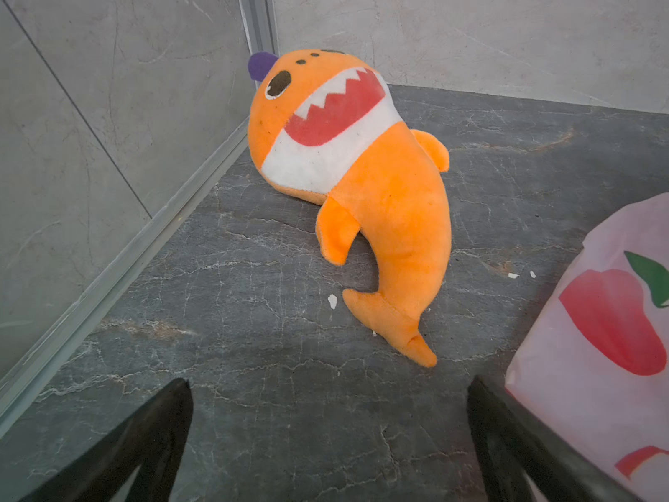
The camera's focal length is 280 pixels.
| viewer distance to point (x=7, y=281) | 8 inches |
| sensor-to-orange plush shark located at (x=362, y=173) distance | 7 inches |
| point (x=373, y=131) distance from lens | 7 inches |
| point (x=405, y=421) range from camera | 6 inches |
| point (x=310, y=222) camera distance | 9 inches |
